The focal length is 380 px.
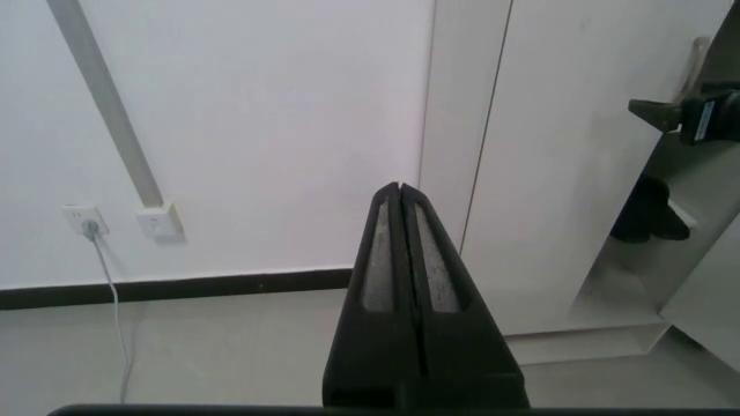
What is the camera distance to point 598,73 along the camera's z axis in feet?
1.364

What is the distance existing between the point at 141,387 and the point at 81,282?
0.273 meters

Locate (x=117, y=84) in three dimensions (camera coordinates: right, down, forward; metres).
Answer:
(-0.407, -0.205, 0.602)

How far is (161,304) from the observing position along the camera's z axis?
861 millimetres

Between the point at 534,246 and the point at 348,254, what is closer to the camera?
the point at 534,246

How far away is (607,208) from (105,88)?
791mm

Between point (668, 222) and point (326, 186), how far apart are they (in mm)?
607

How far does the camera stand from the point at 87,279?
812mm

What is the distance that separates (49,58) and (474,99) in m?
0.631

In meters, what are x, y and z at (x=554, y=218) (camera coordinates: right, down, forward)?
(0.265, 0.009, 0.546)

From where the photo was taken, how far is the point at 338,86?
0.644m

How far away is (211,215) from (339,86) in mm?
365

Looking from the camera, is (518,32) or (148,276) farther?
(148,276)

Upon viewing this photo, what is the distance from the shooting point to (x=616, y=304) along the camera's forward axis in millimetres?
797

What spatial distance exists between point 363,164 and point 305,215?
16.4cm

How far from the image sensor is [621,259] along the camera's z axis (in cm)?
84.1

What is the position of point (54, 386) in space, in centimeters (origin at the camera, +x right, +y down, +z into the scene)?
(-62.2, 34.4, 73.8)

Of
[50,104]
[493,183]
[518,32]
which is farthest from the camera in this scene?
[50,104]

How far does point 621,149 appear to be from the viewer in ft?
1.588

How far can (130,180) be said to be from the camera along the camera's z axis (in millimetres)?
691

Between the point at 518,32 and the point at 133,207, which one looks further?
the point at 133,207

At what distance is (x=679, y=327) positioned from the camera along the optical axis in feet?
2.338

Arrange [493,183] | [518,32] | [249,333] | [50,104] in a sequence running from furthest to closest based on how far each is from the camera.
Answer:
[249,333] > [50,104] > [493,183] > [518,32]
